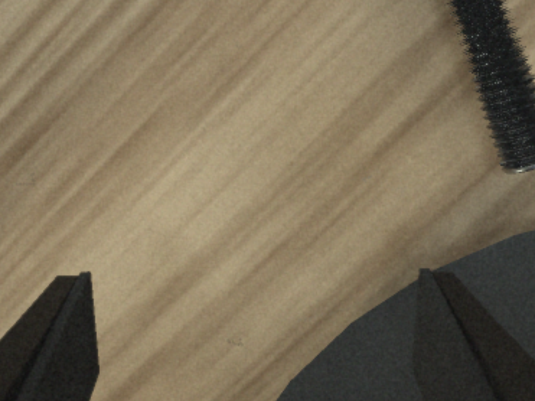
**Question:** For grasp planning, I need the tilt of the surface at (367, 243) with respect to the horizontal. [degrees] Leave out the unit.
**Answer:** 0

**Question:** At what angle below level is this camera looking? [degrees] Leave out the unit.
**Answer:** 76

